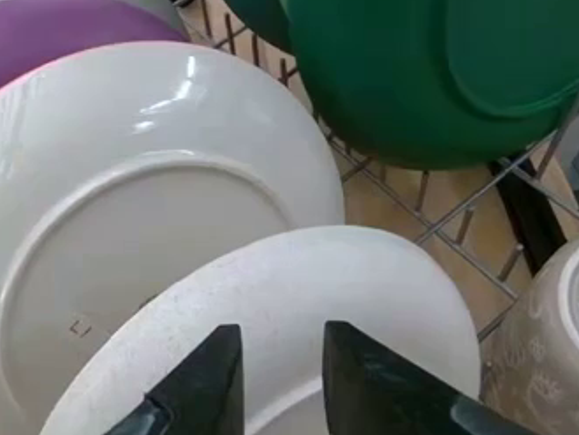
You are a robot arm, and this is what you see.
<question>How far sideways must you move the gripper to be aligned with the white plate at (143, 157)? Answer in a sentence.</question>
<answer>To line the gripper up with the white plate at (143, 157), it needs to move 3.6 centimetres left.</answer>
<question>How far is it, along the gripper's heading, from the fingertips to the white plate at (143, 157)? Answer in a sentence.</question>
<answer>Measured along the approach axis, the fingertips are short of the white plate at (143, 157) by 10.9 centimetres.</answer>
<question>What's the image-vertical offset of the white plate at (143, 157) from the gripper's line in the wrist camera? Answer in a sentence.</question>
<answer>The gripper's vertical error to the white plate at (143, 157), expressed in its own frame, is 1.8 centimetres up.</answer>
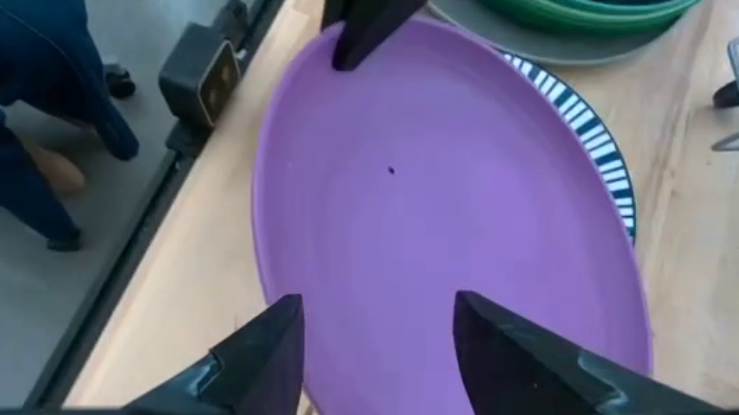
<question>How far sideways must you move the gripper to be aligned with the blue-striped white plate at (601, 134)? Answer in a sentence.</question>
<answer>To line the gripper up with the blue-striped white plate at (601, 134), it needs to move 17.2 centimetres right.</answer>
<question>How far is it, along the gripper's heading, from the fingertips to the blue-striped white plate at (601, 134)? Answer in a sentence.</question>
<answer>Measured along the approach axis, the fingertips are short of the blue-striped white plate at (601, 134) by 21.8 centimetres.</answer>
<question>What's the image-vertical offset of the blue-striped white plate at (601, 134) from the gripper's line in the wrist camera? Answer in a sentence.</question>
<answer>The gripper's vertical error to the blue-striped white plate at (601, 134), expressed in its own frame, is 1.8 centimetres up.</answer>
